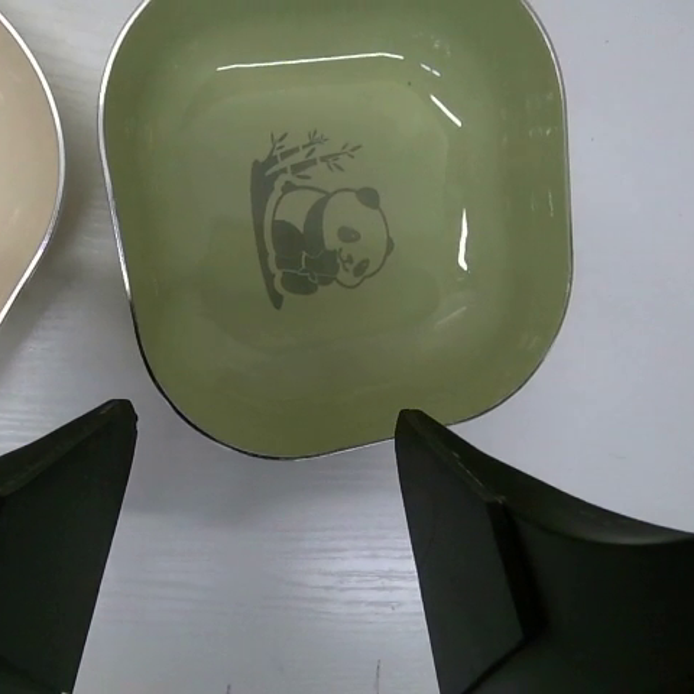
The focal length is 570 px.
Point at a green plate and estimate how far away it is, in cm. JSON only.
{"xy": [337, 172], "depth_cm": 19.7}
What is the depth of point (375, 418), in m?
0.192
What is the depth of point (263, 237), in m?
0.194
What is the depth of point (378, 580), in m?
0.230
